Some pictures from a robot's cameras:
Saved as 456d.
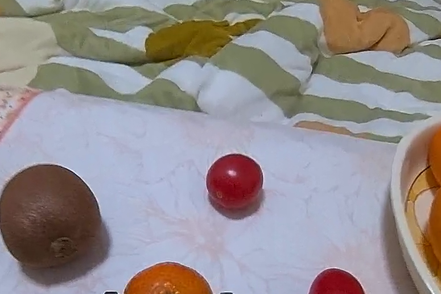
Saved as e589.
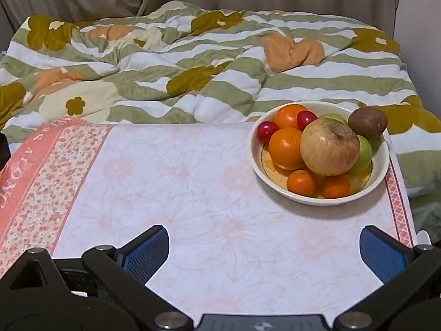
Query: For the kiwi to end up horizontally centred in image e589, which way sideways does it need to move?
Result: left
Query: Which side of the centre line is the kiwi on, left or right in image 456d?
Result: left
